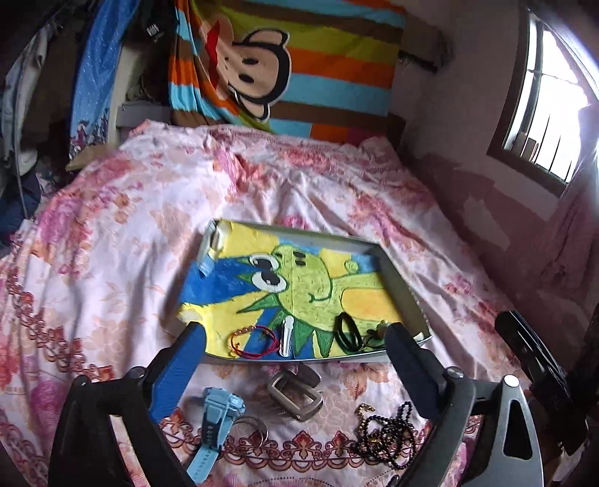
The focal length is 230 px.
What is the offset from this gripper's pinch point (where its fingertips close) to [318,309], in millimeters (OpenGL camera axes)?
(34, -39, -210)

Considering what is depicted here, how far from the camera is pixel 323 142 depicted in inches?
51.49

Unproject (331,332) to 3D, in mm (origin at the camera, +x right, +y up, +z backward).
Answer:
(51, -102, -314)

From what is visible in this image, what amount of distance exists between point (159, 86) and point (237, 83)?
47.5cm

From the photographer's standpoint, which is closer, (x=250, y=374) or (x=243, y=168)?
(x=250, y=374)

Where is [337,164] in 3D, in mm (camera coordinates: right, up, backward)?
(216, 495, -1098)

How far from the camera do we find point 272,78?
3.641ft

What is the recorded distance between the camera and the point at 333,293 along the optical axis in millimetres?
376

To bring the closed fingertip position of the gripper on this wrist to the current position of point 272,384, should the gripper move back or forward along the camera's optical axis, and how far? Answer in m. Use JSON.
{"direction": "forward", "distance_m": 0.100}

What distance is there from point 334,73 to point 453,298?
148.6 cm

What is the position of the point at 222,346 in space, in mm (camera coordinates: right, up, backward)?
(-89, -104, -255)

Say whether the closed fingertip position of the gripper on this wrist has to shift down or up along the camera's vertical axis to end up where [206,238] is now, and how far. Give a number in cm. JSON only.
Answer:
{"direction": "up", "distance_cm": 7.1}

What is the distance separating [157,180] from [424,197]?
3.763 feet

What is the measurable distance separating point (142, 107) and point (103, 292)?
1.209 meters

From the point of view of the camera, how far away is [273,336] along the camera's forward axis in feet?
0.930

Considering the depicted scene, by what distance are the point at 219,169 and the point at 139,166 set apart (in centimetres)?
21.6

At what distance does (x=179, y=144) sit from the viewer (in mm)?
541

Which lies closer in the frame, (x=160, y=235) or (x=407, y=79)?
(x=160, y=235)

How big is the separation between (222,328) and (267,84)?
1.470 meters

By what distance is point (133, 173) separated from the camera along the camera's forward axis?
368 millimetres

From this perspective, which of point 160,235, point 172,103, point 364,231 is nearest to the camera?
point 160,235

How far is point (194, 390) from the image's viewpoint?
21.2 cm

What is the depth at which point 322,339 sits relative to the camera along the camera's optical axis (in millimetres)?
300

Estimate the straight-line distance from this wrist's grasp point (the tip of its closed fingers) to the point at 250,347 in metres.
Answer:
0.162

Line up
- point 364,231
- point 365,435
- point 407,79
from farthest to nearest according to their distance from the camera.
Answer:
point 407,79 > point 364,231 > point 365,435

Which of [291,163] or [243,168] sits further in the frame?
[291,163]

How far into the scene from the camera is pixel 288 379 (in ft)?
0.777
